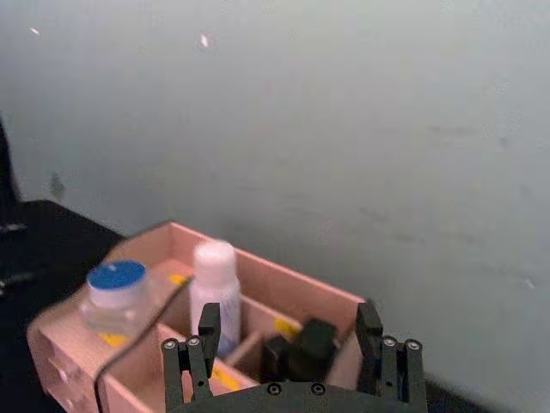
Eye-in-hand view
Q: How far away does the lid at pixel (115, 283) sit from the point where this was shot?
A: about 0.315 metres
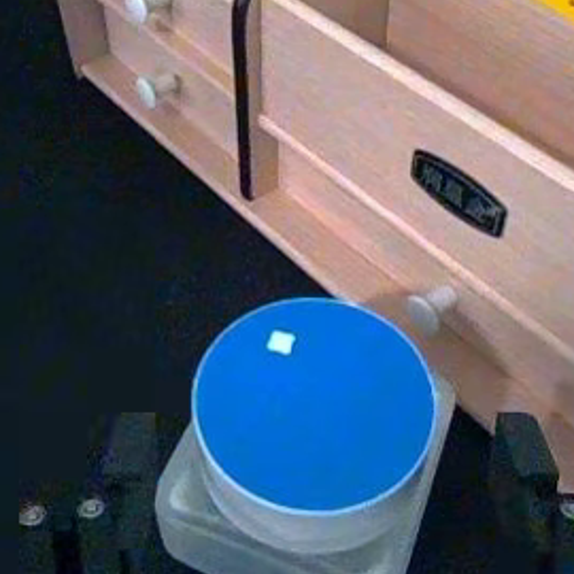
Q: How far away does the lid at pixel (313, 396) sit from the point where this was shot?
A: about 0.183 metres
